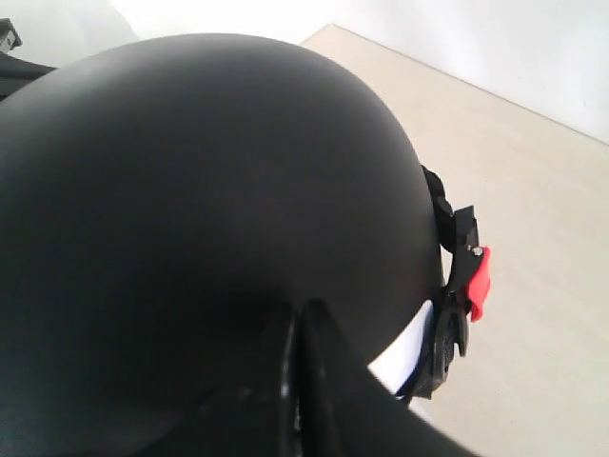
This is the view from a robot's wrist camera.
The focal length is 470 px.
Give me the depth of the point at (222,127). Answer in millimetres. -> About 130mm.
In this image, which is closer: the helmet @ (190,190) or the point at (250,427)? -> The point at (250,427).
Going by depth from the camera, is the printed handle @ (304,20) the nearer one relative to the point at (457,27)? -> No printed handle visible.
